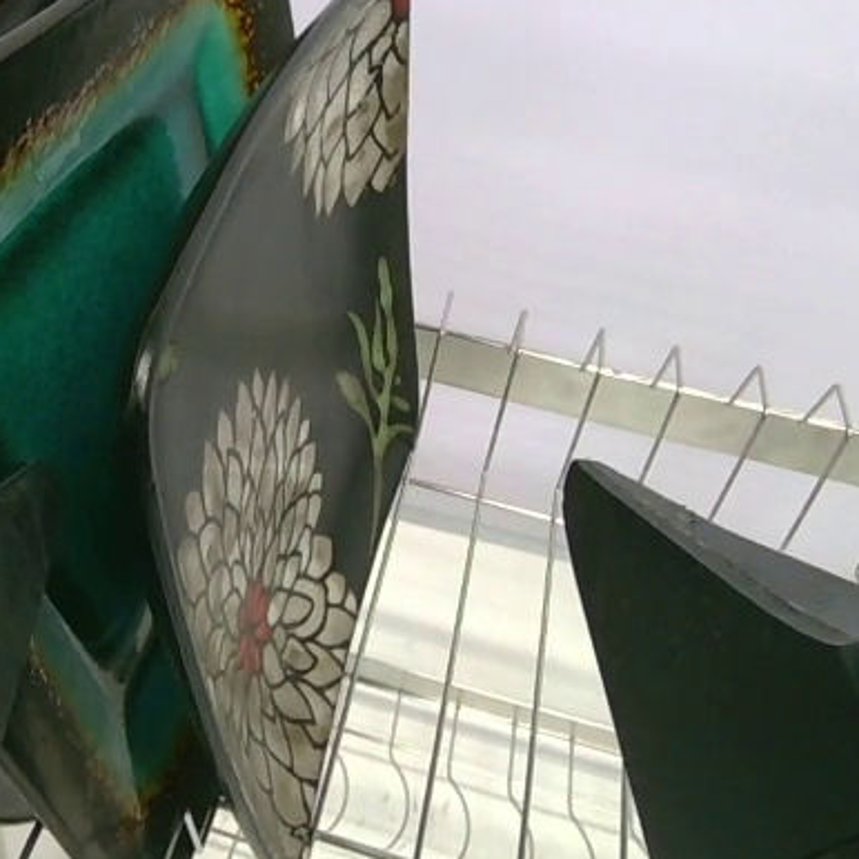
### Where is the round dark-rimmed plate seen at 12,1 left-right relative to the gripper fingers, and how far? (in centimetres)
5.4 to the left

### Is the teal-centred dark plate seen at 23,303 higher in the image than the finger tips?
yes

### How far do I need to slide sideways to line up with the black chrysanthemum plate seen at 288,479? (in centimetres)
0.6 to the left

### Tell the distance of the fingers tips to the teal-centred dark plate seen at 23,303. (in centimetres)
6.6

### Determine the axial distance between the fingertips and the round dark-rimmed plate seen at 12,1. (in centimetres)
7.2

